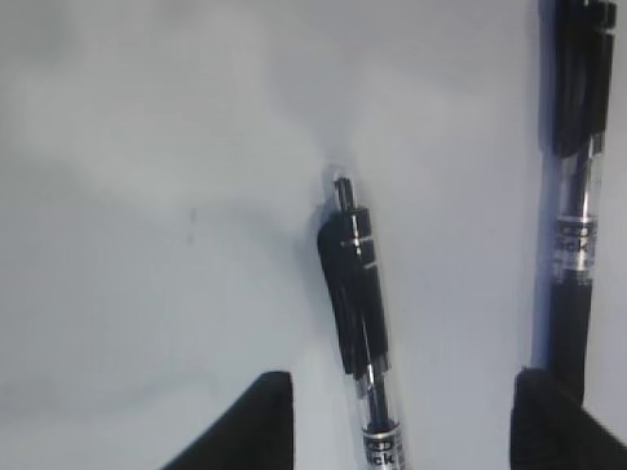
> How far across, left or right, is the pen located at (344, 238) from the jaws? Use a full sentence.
The left/right displacement of the pen located at (344, 238) relative to the tool tip is 0.016 m to the left.
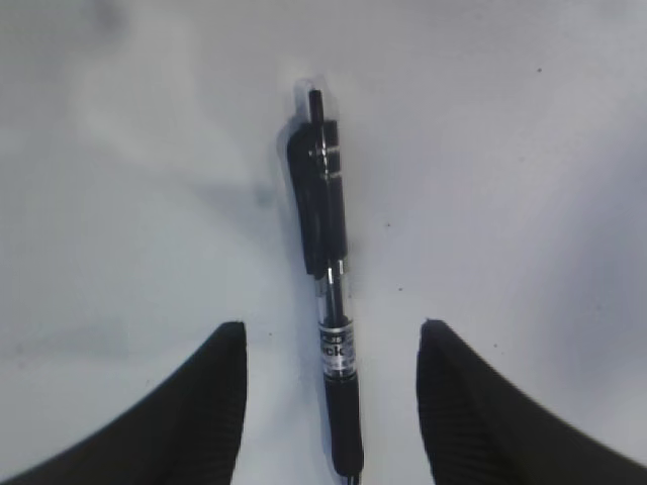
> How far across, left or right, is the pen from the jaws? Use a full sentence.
The left/right displacement of the pen relative to the tool tip is 0.006 m to the left.
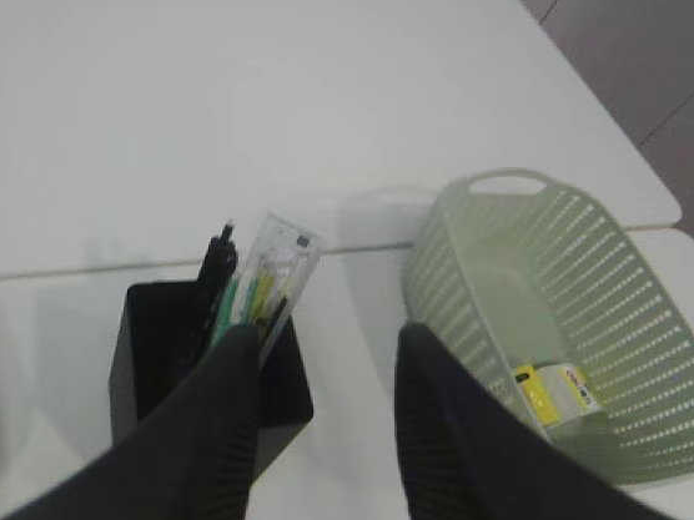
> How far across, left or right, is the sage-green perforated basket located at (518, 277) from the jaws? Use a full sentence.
The left/right displacement of the sage-green perforated basket relative to the tool tip is 0.159 m to the right.
